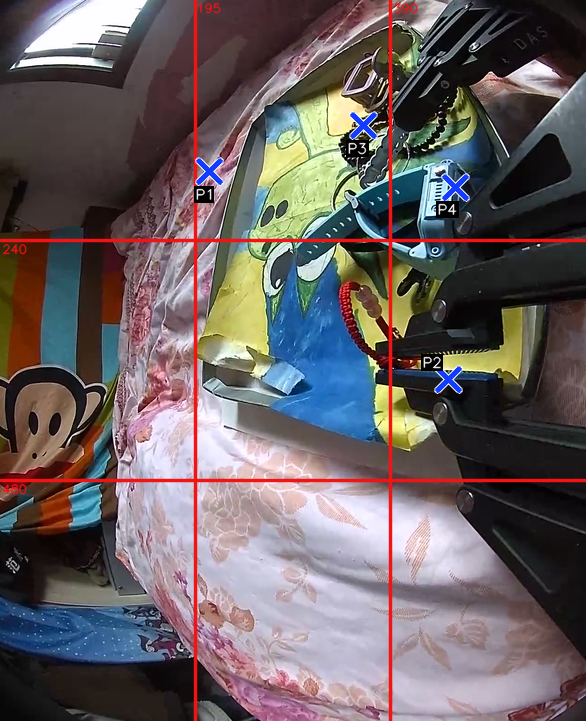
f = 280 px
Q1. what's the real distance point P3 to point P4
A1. 5.9in

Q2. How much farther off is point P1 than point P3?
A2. 16.7in

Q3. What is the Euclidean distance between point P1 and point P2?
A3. 30.1in

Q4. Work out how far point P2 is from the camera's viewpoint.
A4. 2.8in

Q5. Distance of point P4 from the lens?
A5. 3.3in

